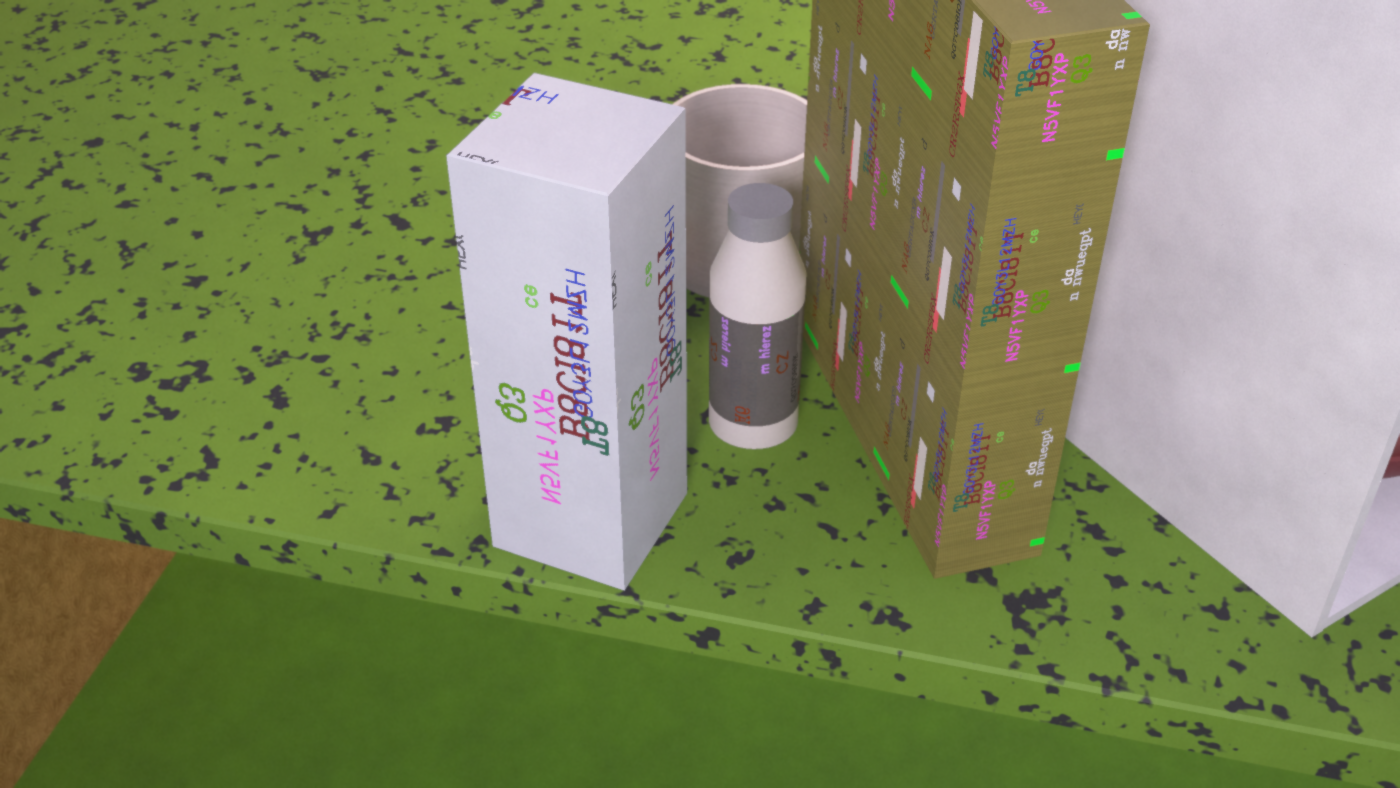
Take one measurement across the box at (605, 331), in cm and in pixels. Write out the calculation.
Real size ≈ 9.7 cm
Edges: (467, 331), (685, 331)
Size in the image = 685 - 467 = 218 px
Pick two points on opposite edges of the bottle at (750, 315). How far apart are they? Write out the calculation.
Real size ≈ 4.5 cm
Edges: (709, 314), (803, 317)
Size in the image = √((803 - 709)² + (317 - 314)²) = 94 px
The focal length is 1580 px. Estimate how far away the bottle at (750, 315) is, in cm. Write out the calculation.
Depth = focal length · real size / size in the image = 1580 · 4.5 / 94 = 75.6 cm
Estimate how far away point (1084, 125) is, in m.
0.581
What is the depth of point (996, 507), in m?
0.705
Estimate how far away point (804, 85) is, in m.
1.072
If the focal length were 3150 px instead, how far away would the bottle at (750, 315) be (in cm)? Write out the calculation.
Depth = focal length · real size / size in the image = 3150 · 4.5 / 94 = 150.8 cm
